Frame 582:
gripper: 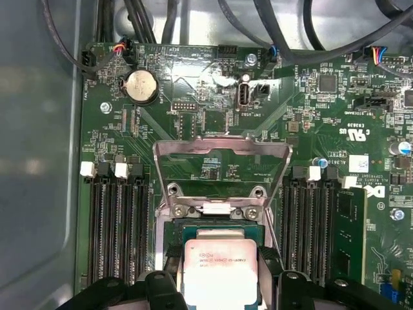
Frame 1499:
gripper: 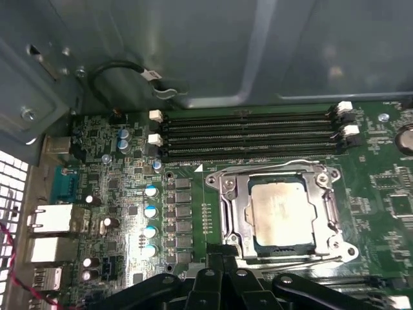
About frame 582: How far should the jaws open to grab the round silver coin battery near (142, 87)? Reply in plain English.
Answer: Roughly 0.9 inches.
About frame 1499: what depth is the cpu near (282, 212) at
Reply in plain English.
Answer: It's 7.1 inches away.
